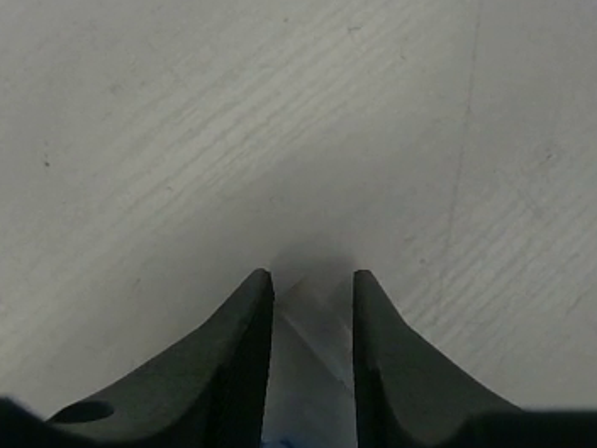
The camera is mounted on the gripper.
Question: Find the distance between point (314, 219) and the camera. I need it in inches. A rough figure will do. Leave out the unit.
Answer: 6

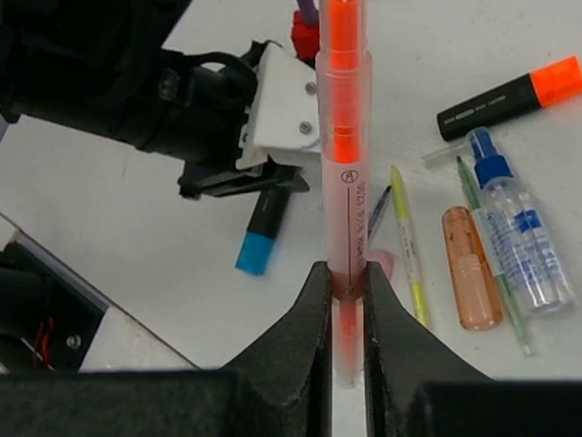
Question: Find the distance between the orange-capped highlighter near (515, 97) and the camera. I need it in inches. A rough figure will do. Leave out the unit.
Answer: 14

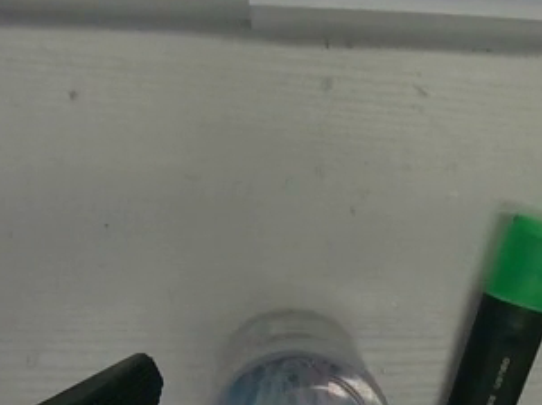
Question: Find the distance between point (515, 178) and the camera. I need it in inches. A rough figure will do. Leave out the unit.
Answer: 10

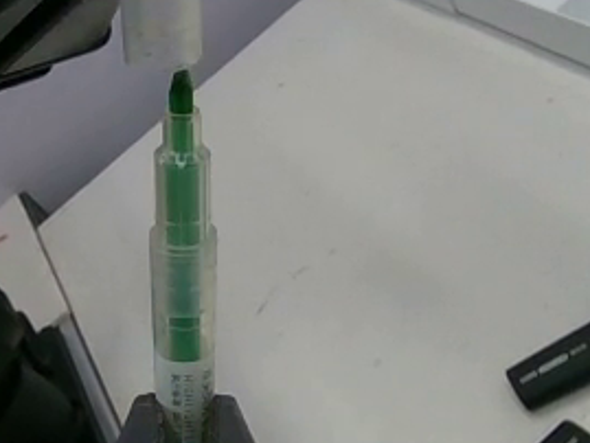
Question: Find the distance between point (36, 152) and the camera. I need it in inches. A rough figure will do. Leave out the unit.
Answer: 30

